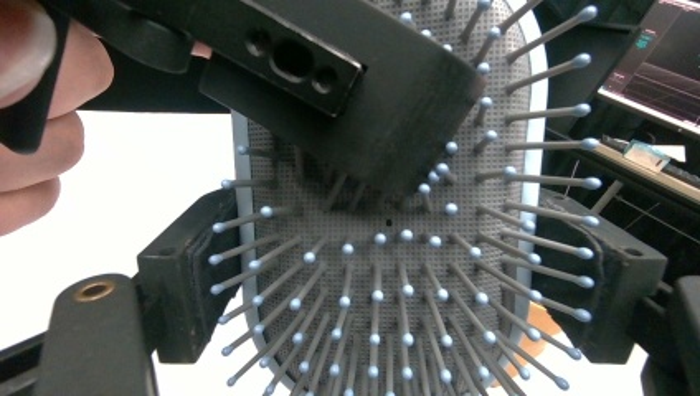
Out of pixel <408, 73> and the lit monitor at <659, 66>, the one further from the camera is the lit monitor at <659, 66>.
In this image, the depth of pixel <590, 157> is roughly 0.964 m.
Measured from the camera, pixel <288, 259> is 0.089 m away.
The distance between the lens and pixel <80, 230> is 0.237 m.
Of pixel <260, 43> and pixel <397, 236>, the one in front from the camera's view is pixel <260, 43>.
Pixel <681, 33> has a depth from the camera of 1.201 m.
